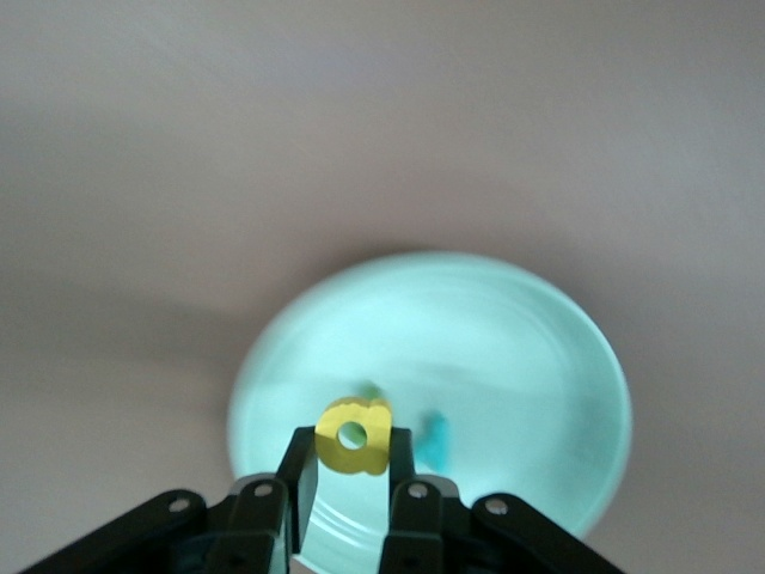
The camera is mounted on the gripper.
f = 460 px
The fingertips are 9 cm off the table.
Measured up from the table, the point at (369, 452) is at 10 cm.
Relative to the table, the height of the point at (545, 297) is 2 cm.
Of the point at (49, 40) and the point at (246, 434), the point at (49, 40) is lower.
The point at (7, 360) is 0 cm above the table.
